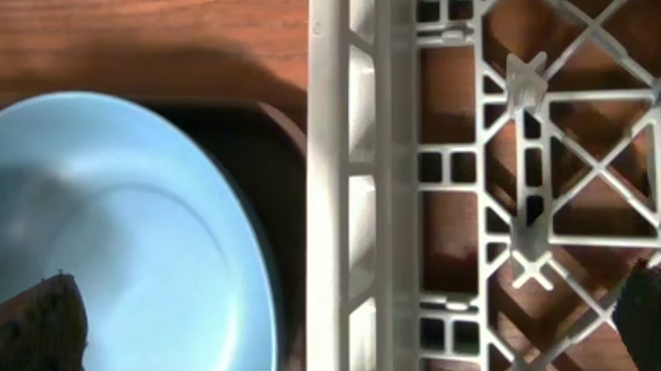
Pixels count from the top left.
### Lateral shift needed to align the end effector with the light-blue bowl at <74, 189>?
Approximately 14.0 centimeters left.

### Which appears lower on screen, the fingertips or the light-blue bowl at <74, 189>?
In the camera image, the fingertips appear lower than the light-blue bowl at <74, 189>.

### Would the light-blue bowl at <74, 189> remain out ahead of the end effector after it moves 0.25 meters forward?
No.

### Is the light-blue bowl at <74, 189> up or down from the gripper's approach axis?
Go down.

